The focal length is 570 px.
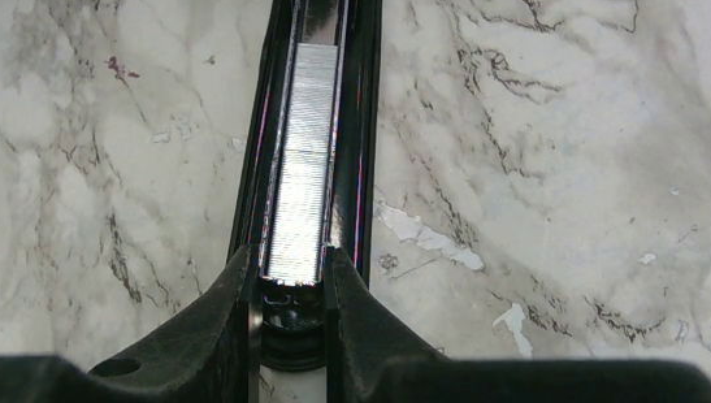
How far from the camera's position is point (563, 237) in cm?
17.2

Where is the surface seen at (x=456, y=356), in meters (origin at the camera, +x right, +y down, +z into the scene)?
(0.028, 0.043, 0.160)

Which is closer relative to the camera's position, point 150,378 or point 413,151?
point 150,378

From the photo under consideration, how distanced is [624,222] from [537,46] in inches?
2.58

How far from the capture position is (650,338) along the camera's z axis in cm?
16.2

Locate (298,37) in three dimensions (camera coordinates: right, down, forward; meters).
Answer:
(-0.016, -0.046, 0.157)

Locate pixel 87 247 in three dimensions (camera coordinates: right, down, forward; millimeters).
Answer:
(-84, 15, 172)

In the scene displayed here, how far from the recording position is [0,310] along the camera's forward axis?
0.543 ft

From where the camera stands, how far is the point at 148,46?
0.197 metres

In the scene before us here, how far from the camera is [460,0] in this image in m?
0.201

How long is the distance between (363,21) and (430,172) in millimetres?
51

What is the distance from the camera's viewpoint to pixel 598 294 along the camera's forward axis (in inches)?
6.53

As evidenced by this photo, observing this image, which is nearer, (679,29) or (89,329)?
(89,329)

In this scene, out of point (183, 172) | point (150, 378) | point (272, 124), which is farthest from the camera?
point (183, 172)

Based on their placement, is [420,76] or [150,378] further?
[420,76]

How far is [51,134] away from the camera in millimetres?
186

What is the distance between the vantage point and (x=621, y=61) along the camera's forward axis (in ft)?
0.630

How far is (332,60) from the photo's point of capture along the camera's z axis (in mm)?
156

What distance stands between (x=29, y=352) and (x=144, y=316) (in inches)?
1.54

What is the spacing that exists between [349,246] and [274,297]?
2.8 centimetres

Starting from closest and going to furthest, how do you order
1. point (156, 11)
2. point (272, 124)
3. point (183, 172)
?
point (272, 124) < point (183, 172) < point (156, 11)

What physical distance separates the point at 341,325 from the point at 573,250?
103 mm

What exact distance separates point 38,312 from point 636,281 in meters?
0.177
